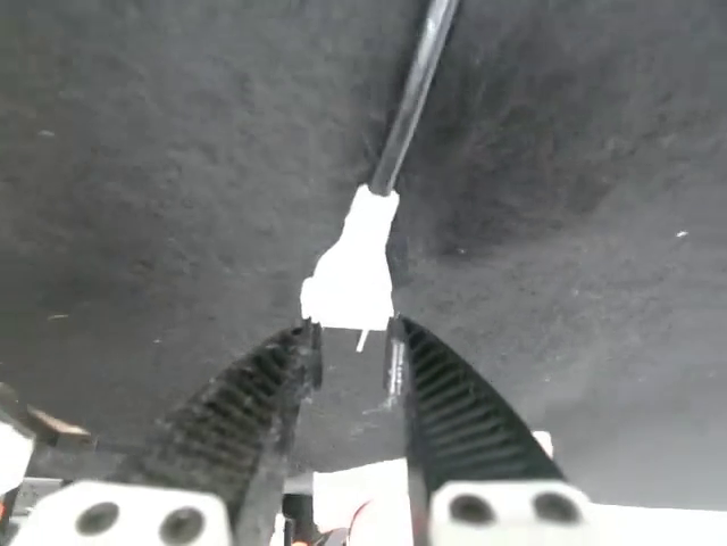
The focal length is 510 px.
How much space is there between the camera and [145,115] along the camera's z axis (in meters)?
0.100

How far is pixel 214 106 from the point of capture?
0.325ft

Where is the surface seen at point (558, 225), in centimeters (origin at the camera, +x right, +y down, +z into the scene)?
(4.6, -1.2, 13.1)

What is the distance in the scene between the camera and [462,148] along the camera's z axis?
0.364 feet

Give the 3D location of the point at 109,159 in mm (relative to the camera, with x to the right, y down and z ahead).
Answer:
(-55, -23, 106)

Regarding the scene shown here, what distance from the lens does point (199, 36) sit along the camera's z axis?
0.294ft

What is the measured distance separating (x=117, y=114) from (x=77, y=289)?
0.183 feet

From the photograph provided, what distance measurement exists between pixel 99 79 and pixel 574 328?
14.6 cm

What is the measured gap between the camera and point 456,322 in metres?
0.158

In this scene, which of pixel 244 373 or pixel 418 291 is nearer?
pixel 244 373

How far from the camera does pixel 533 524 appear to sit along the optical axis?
0.073 meters

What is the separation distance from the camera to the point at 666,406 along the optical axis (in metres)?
0.219

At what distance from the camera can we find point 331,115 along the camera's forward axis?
103 mm

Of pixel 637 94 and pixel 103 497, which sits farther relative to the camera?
pixel 637 94

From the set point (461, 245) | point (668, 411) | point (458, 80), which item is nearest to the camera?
point (458, 80)

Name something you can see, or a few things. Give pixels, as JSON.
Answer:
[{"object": "white two-prong plug", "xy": [351, 269]}]

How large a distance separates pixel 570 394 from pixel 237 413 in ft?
0.490

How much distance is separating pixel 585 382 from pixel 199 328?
14.2cm
